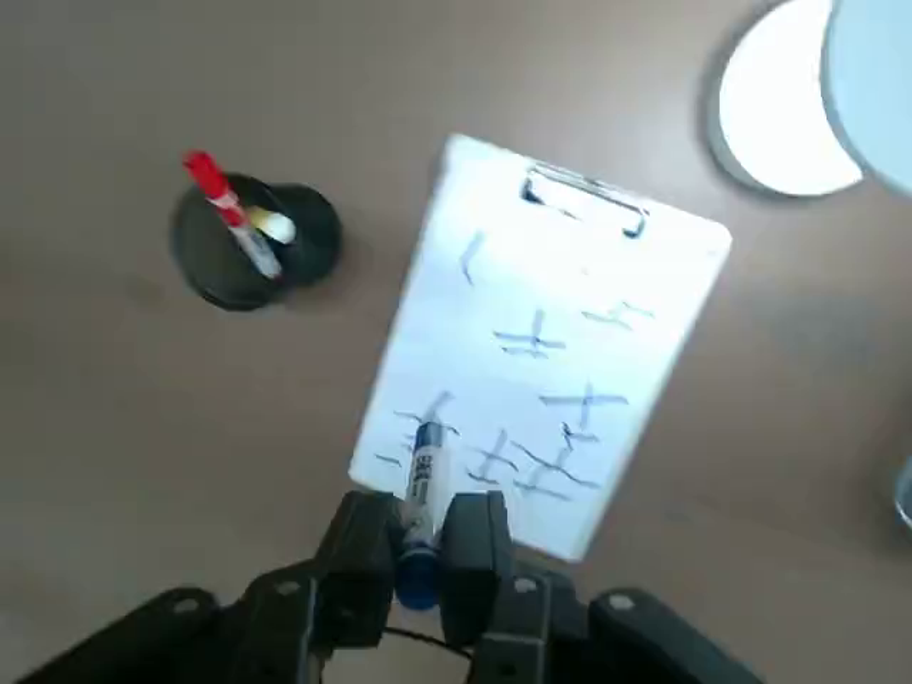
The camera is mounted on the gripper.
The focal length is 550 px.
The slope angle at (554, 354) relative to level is 1°.
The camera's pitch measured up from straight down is 16°.
